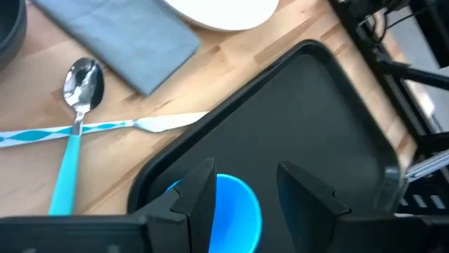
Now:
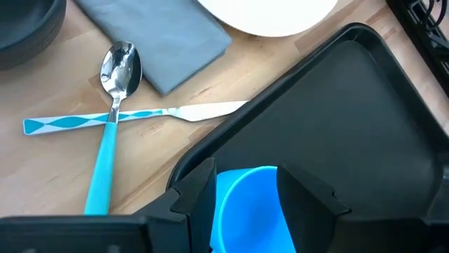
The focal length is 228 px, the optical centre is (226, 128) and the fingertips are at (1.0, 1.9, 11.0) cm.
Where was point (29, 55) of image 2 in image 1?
out of view
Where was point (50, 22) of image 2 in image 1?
[15, 40]
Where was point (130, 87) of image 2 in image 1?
[93, 101]
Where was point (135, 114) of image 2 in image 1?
[98, 127]
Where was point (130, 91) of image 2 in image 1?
[93, 104]
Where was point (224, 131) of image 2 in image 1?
[185, 141]
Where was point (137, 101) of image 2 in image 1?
[101, 114]
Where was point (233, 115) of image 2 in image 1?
[196, 124]
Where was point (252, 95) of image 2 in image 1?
[213, 105]
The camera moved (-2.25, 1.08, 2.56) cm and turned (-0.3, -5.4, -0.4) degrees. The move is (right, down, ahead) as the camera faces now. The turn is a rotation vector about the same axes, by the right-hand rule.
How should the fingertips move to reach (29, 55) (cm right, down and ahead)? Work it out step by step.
Same point in image 1: out of view, so can't triangulate
Depth ~ 18.0 cm
Right of the camera ~ -15.8 cm
Down from the camera ~ -5.8 cm
Offset = (right, down, depth) - fingertips = (-15.8, -5.8, 18.0) - (1.0, 1.9, 11.0) = (-16.8, -7.7, 7.0) cm
Between the fingers? no
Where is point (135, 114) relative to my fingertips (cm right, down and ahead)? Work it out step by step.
Same point in image 1: (98, 127)
Lens distortion: small
With the camera's turn undone = (98, 127) rotated by (0.3, 5.4, 0.4) degrees = (125, 125)
Shift in y = 125 - 114 = 11 px
Pixels from centre = 125 - 128 = -3 px
Depth = (focal length * move down - pixels from centre * move ahead) / shift = (228 * 1.08 - (-3) * 2.56) / 11 = (246.24 - (-7.68)) / 11 = 253.92 / 11 = 23.1 cm
Right of the camera = (x - centre x) * depth / focal length = (135 - 226) * 23.1 / 228 = -9.2 cm
Down from the camera = (y - centre y) * depth / focal length = (114 - 128) * 23.1 / 228 = -1.4 cm
Offset = (right, down, depth) - fingertips = (-9.2, -1.4, 23.1) - (1.0, 1.9, 11.0) = (-10.2, -3.3, 12.1) cm
Between the fingers? no
